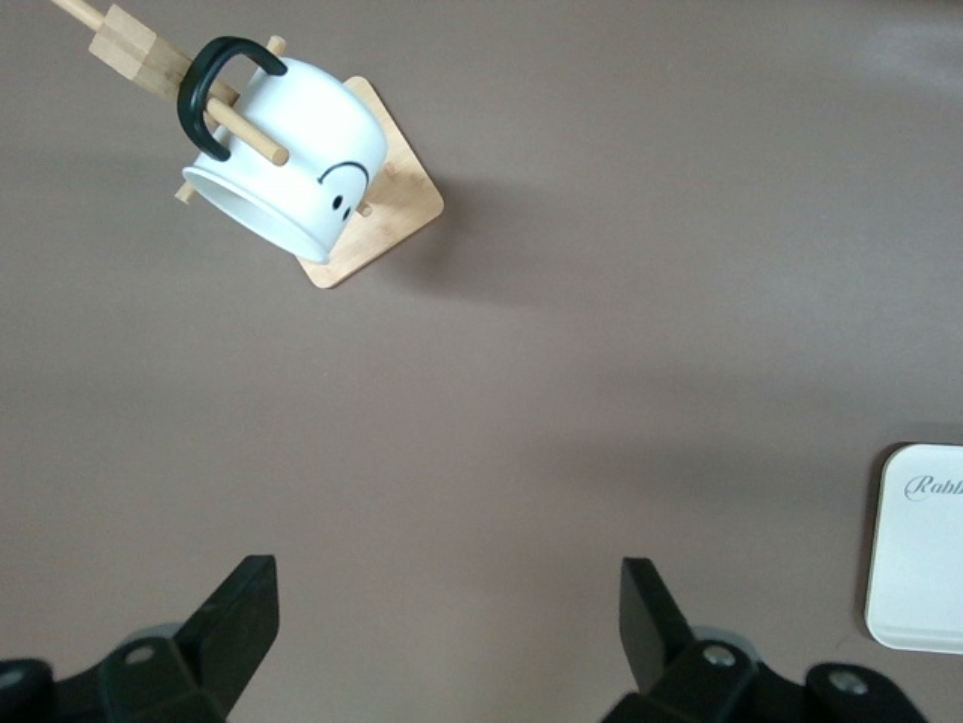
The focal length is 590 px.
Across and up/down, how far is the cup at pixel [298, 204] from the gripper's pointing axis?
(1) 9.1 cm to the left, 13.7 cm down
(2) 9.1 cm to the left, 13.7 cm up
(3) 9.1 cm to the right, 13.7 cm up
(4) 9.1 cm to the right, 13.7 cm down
2
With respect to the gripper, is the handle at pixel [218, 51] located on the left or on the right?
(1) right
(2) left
2
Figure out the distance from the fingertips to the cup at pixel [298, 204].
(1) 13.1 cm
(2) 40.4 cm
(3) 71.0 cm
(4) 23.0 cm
4
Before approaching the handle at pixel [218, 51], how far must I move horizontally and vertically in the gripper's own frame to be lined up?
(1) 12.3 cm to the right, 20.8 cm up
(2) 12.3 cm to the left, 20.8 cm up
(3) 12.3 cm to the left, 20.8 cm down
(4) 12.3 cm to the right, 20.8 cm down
2
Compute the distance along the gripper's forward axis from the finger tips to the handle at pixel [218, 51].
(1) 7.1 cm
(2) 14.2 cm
2
